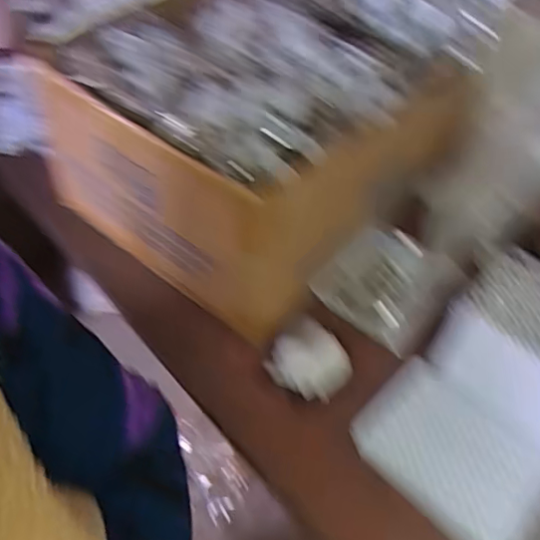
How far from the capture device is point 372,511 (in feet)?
1.347

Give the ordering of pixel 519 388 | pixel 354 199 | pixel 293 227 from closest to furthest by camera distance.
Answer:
1. pixel 293 227
2. pixel 519 388
3. pixel 354 199

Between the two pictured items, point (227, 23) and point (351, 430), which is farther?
point (227, 23)

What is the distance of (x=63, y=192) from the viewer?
589 millimetres

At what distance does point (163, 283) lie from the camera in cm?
55.1

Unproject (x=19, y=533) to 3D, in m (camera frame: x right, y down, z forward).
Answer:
(-0.098, 0.103, 0.225)

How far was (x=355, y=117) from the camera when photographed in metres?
0.484

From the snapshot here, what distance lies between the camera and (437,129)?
550 mm

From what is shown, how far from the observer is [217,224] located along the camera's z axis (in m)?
0.424

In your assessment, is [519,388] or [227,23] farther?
[227,23]

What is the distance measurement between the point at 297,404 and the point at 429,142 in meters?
0.293

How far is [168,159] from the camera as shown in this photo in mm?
420

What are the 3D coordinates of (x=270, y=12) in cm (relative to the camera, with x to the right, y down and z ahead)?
(0.0, -24.3, 54.1)

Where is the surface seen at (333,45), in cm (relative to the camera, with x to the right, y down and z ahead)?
(5.7, -20.2, 51.4)

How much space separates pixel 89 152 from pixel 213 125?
0.432 ft

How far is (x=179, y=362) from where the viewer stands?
504 mm

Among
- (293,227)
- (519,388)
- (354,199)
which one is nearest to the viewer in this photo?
(293,227)

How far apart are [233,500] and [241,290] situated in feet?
2.510

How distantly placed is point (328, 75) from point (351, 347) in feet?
0.781

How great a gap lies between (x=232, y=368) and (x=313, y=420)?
85 mm

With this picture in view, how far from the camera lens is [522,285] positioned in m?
0.455

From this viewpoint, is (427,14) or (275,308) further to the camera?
(427,14)

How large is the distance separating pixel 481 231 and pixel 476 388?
6.56 inches
